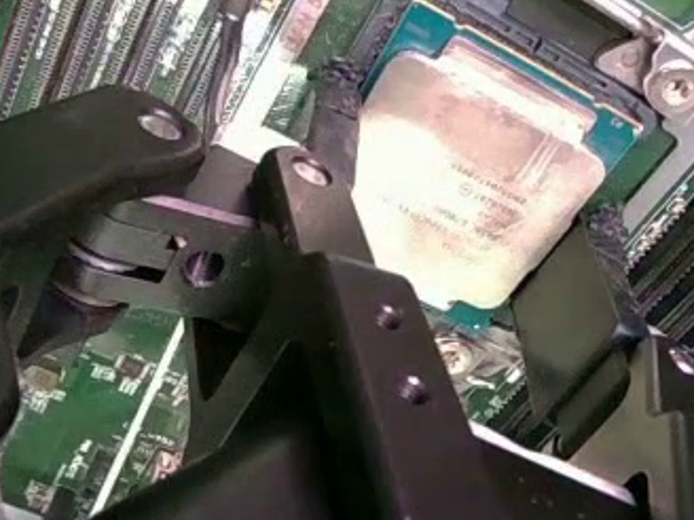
Find the distance between the spot at pixel (335, 286) and the camera. In millimeters, please. No need to be exact.
Answer: 85 mm.
What is the Euclidean distance between the spot at pixel (415, 451) and the spot at pixel (546, 159) (millimeters)? No need to be exact.
Answer: 81 mm.
Depth of the spot at pixel (11, 307) from the viewer (millimeters)? No need to be exact.
Answer: 86 mm.
Work out how far the spot at pixel (335, 286) is from the spot at pixel (491, 360). In millimeters, please. No need to be exact.
Answer: 97 mm.
By what amount is the spot at pixel (491, 360) deeper than the spot at pixel (415, 451) (millimeters)? No need to be exact.
Answer: 104 mm.
I need to know if the cpu at (489, 153) is closer than 300 mm to the camera. Return a boolean.
Answer: True
What distance separates the spot at pixel (11, 307) from the cpu at (489, 153) (millimeters)? No need to be exact.
Answer: 82 mm.
